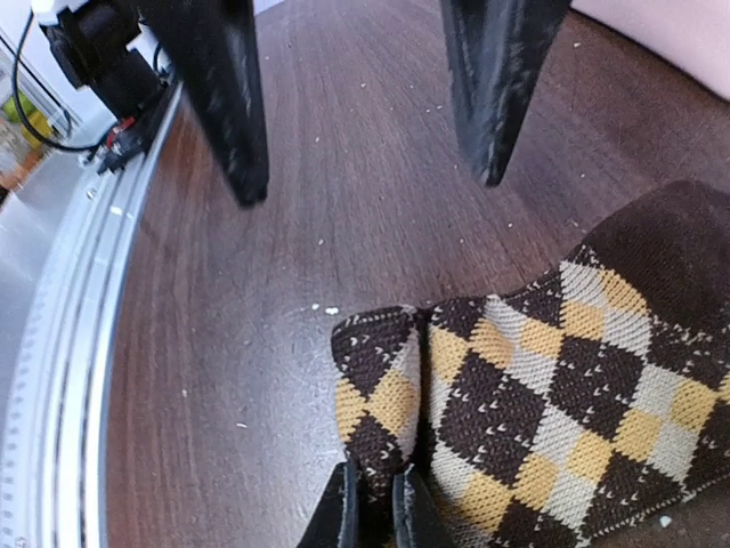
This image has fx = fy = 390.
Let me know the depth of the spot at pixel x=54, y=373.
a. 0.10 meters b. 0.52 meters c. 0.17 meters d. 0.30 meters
c

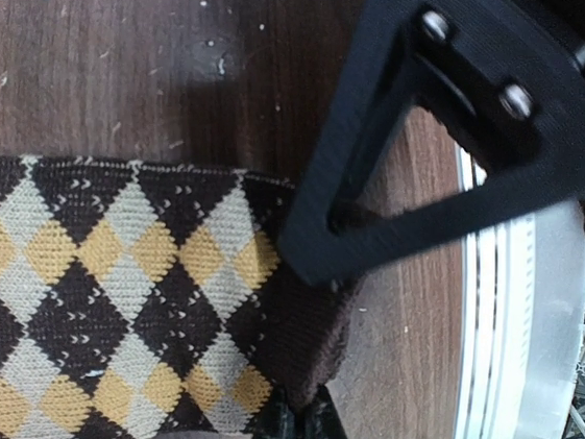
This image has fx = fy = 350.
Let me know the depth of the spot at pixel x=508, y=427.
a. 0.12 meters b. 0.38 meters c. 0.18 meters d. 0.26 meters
d

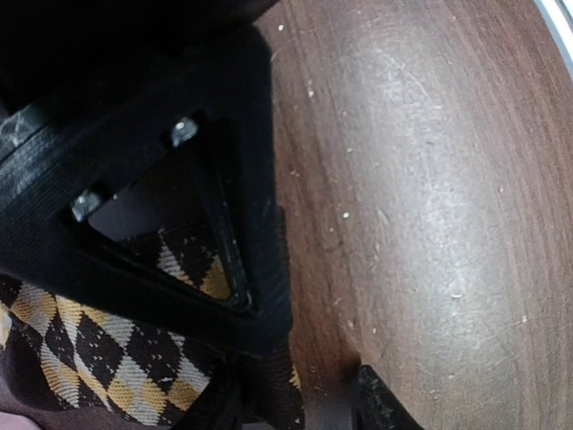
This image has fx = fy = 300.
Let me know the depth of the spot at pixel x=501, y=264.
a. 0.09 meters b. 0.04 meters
a

